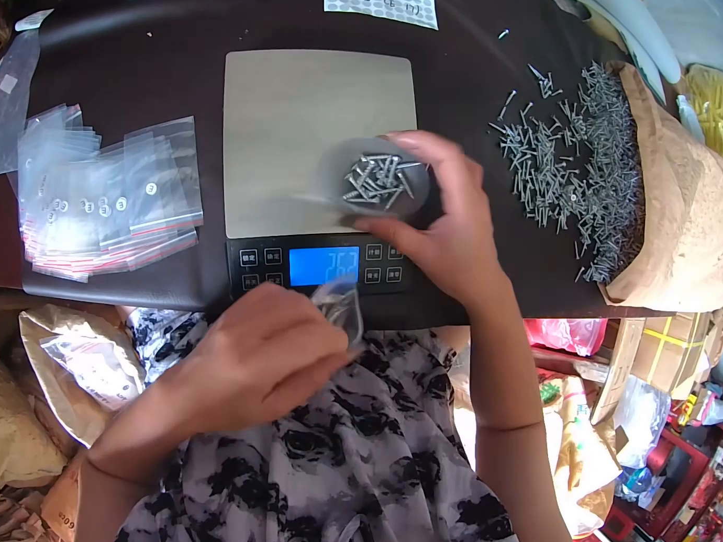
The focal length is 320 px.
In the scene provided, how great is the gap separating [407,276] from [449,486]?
0.629ft

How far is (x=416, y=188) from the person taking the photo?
0.236 m

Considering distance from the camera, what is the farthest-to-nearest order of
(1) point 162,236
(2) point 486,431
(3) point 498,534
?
(2) point 486,431
(1) point 162,236
(3) point 498,534

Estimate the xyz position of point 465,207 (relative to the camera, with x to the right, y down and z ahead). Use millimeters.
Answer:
(68, -41, 200)

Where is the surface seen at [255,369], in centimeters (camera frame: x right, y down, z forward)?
(-5.2, 4.9, 14.8)

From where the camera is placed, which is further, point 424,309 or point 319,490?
point 424,309

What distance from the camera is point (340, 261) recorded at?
0.909 ft

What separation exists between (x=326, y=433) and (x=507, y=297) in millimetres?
191

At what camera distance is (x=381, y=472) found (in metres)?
0.222

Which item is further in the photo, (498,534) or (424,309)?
(424,309)

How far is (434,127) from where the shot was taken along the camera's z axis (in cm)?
30.9

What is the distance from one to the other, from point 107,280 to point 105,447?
0.522 ft

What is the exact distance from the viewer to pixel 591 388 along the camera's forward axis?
2.000 ft

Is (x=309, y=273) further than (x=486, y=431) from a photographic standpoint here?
No

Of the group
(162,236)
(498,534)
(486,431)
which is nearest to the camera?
(498,534)

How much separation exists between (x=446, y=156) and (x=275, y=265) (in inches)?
6.24

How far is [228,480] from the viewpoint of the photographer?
17.4 centimetres

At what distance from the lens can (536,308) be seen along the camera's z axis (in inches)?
14.66

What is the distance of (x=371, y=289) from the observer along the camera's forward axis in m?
0.293

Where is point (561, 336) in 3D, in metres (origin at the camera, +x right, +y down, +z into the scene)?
(0.443, 0.136, 0.599)

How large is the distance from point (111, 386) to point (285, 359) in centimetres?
40.2

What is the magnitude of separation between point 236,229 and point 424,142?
0.490ft

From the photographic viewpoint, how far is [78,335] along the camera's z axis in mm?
302
